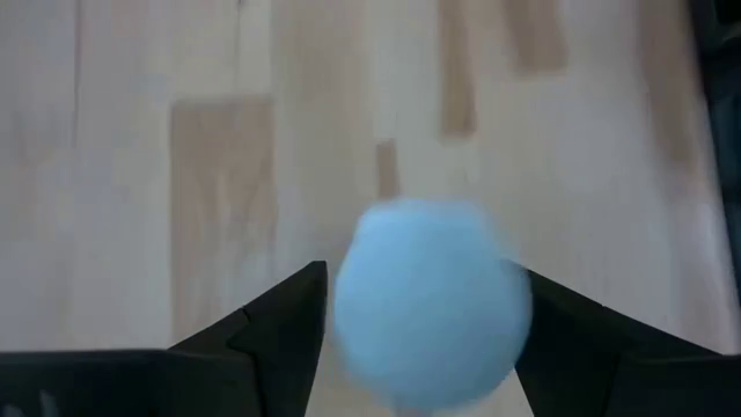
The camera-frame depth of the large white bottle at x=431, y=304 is 7.6 cm.
